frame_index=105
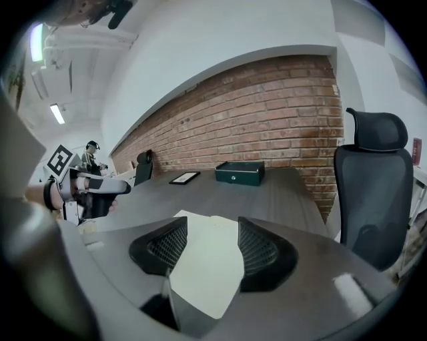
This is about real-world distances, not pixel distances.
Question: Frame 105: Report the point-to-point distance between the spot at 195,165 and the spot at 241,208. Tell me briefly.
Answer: Looks like 26.2 inches.

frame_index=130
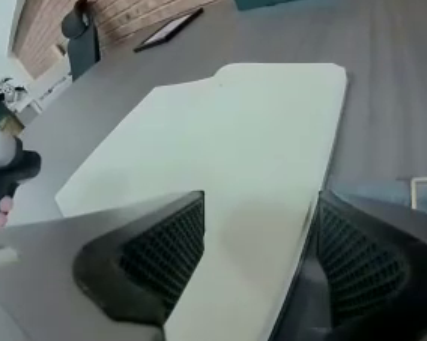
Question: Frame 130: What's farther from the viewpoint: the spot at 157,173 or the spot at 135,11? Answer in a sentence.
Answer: My answer is the spot at 135,11.

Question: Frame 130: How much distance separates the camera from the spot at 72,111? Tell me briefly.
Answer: About 21.1 inches from the camera.

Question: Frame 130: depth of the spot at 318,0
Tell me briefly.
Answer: Estimated at 10.7 inches.

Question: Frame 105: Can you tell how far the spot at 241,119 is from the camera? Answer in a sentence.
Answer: The spot at 241,119 sits about 23.5 inches away.

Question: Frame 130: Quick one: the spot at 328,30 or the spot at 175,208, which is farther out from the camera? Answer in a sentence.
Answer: The spot at 328,30 is more distant.

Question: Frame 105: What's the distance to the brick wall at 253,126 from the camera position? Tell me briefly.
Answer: Approximately 22.6 inches.

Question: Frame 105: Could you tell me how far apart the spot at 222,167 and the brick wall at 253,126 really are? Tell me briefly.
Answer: Around 12.5 inches.

